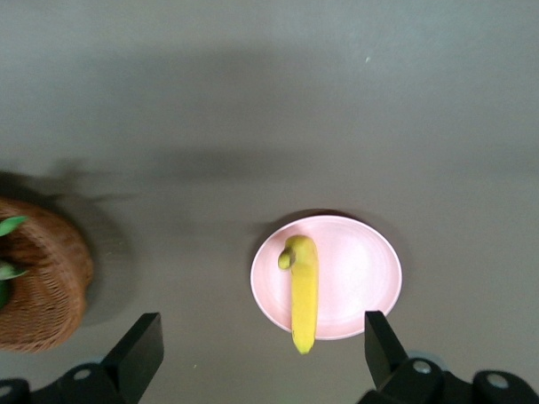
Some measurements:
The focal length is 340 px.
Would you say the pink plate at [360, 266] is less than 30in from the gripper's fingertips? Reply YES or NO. YES
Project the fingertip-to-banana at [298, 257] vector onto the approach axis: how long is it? approximately 9.2in
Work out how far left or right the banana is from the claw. right 1.1in
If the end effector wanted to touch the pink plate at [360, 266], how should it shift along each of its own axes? right 4.4in, down 2.9in and forward 11.3in
